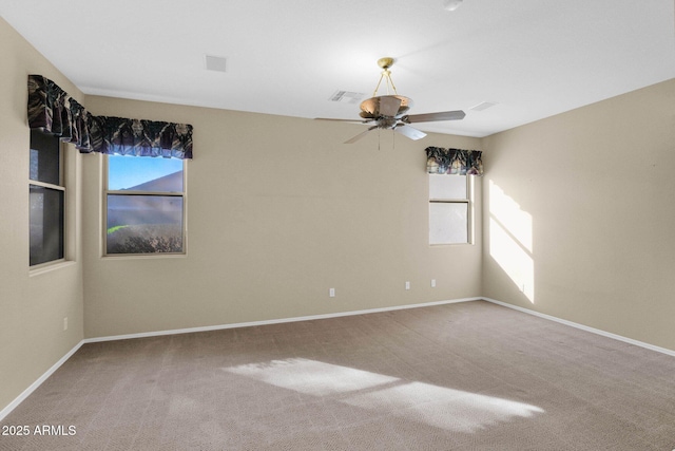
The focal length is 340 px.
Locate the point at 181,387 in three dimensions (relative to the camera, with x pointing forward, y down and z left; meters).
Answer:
(2.83, 1.33, 1.28)

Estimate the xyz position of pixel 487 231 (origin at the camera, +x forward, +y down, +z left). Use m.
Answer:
(5.79, 0.11, -2.53)

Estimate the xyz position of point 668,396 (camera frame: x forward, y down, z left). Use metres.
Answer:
(2.66, 1.32, -2.56)

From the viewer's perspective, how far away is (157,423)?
2.33 metres

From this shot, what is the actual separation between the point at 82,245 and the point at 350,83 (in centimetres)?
343

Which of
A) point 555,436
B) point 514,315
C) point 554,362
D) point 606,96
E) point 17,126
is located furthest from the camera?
point 514,315

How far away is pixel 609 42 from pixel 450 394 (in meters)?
3.09

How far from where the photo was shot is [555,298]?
468cm

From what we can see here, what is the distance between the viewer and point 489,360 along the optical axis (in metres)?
3.35

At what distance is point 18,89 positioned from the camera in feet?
8.63

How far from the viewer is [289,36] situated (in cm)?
270

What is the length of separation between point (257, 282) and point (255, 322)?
522 mm

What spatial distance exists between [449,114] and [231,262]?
309 centimetres

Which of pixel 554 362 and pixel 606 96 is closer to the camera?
pixel 554 362

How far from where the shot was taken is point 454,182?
19.1ft

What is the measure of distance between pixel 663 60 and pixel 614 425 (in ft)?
10.2

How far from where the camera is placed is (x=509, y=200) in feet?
17.7

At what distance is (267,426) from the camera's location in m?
2.30

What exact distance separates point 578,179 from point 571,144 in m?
0.47

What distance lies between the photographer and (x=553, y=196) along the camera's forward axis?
15.4 feet

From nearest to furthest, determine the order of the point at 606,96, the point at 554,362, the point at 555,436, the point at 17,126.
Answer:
the point at 555,436 < the point at 17,126 < the point at 554,362 < the point at 606,96

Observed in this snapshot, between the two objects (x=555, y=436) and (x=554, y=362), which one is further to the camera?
(x=554, y=362)
